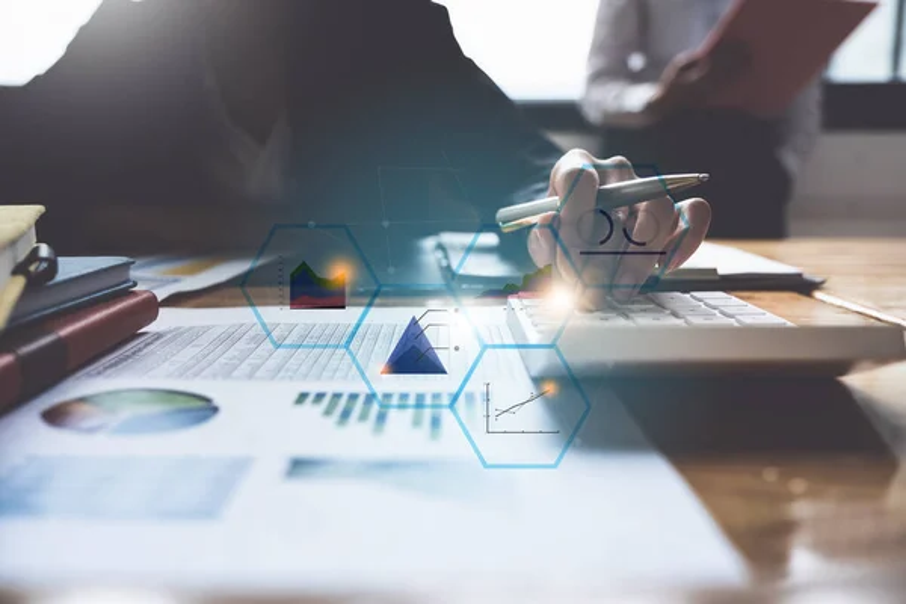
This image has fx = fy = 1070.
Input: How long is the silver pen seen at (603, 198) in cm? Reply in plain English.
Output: The longest side of the silver pen seen at (603, 198) is approximately 13.3 centimetres.
